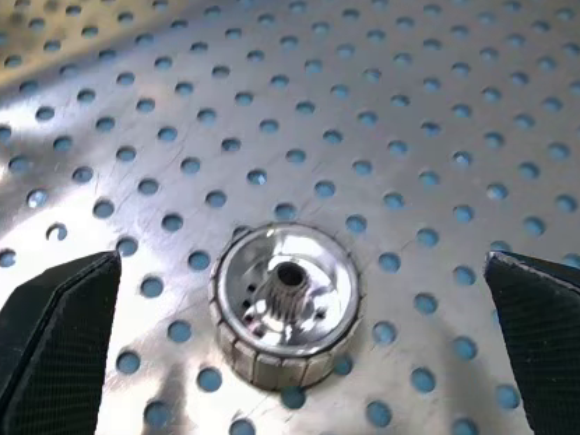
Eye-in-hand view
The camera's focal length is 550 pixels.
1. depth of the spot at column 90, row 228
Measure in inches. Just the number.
6.1
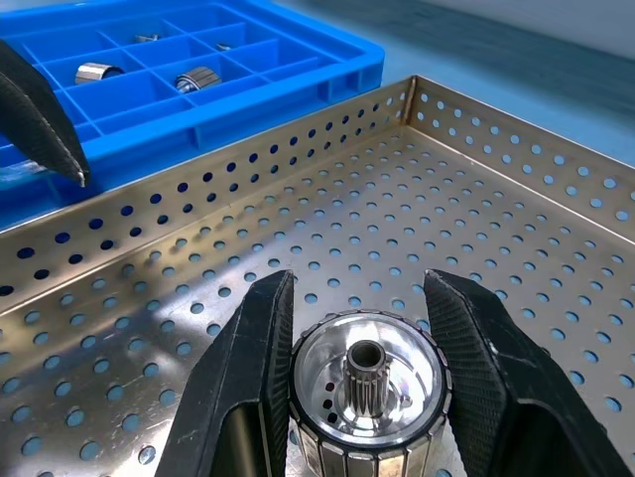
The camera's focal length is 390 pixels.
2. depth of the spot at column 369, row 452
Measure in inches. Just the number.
2.8
